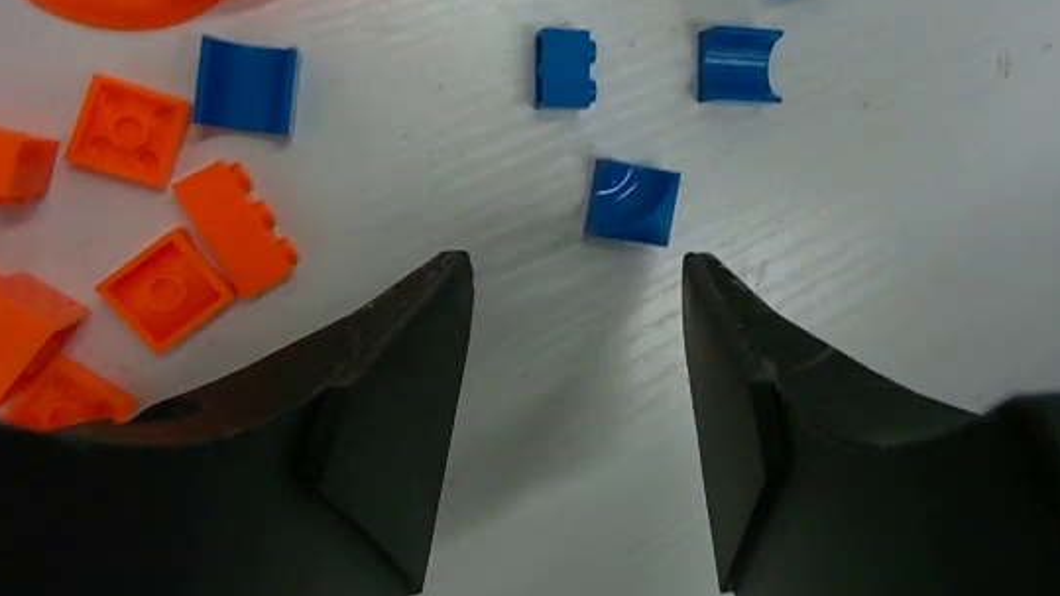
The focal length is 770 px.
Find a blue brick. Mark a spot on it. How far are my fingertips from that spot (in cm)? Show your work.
Where the fingertips would meet: at (585, 268), depth: about 14.9 cm
Blue brick: at (246, 83), depth: about 13.6 cm
Forward = object depth - fingertip depth = 13.6 - 14.9 = -1.3 cm
Right of the fingertips: about -6.0 cm
Down from the fingertips: about -3.4 cm
Total distance = sqrt(forward^2 + right^2 + down^2) = sqrt((-1.3)^2 + (-6.0)^2 + (-3.4)^2) = 7.0 cm
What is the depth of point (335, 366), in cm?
8.9
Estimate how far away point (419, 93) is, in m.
0.15
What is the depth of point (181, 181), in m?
0.13
